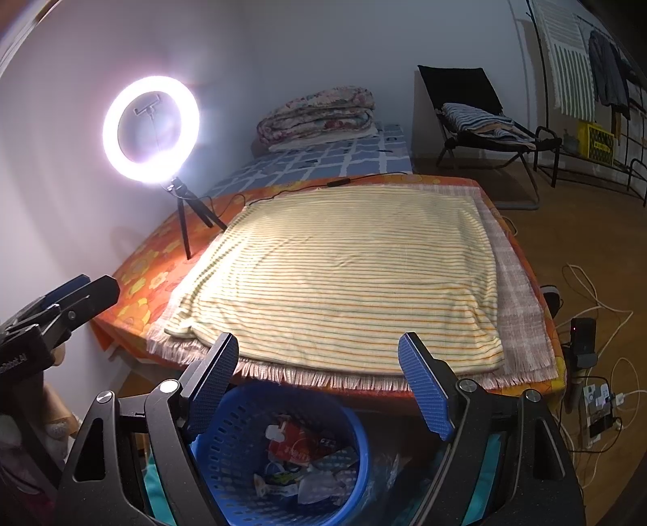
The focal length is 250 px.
Compute the depth of the fringed cloth near (522, 324) in camera coordinates. A rough figure will do. Answer in a sentence.
The scene depth at the fringed cloth near (522, 324) is 24cm.
Straight-line distance, the spot at (284, 154) to the fringed cloth near (522, 324)? A rough figure will do. Answer in a sentence.
The spot at (284, 154) and the fringed cloth near (522, 324) sit about 140cm from each other.
Find the distance between the small tripod near (183, 220) and the camera. A rough figure will do. Answer in a sentence.
From where the picture was taken, the small tripod near (183, 220) is about 54cm away.
From where this photo was taken, how far away is the blue perforated basket near (348, 413)? A rough figure will do. Answer in a sentence.
Seen from the camera, the blue perforated basket near (348, 413) lies at a depth of 27cm.
which one is more distant the spot at (284, 154) or the spot at (224, 261)
Answer in a sentence.
Comparing the spot at (284, 154) with the spot at (224, 261), the object at greater depth is the spot at (284, 154).
Is the spot at (347, 180) less than 200cm away from where the picture was taken? Reply YES or NO.
YES.
Can you tell if the spot at (298, 213) is more than 28cm away from the camera? Reply YES or NO.
YES.
